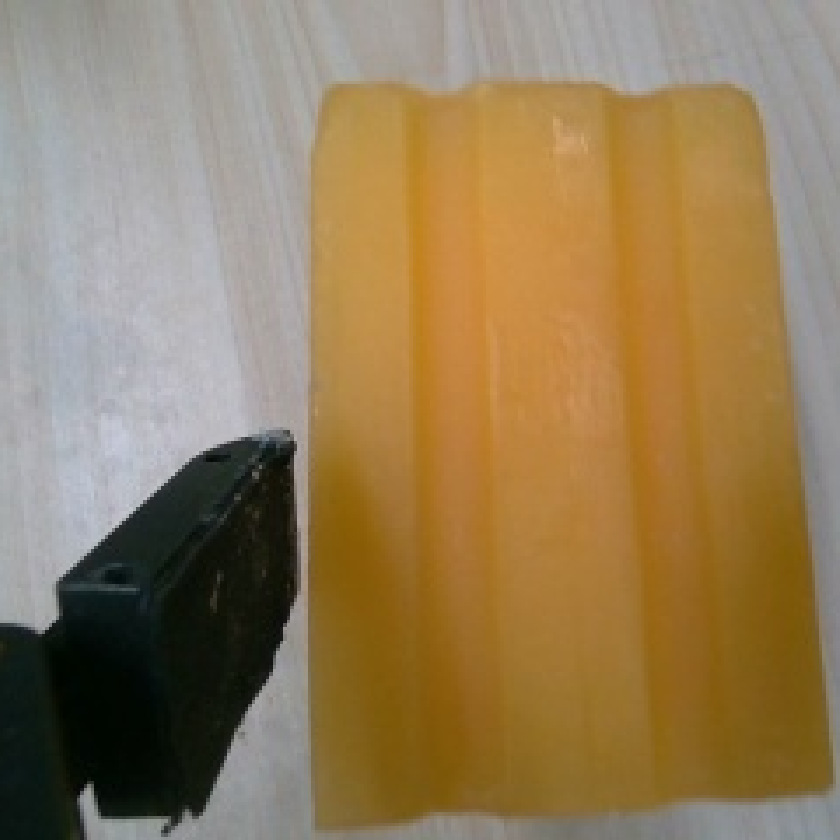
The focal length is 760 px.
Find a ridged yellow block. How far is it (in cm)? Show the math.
Location: (565, 642)
Opposite edges: (314, 458), (792, 431)
Span in pixels = sqrt((792 - 314)^2 + (458 - 431)^2) = 479 px
Physical span: about 7.0 cm
Distance from the camera = focal length * physical span / span in pixels = 760 * 7.0 / 479 = 11.1 cm
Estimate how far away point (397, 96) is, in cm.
12.4
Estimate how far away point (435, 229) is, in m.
0.117
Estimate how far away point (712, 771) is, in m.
0.104
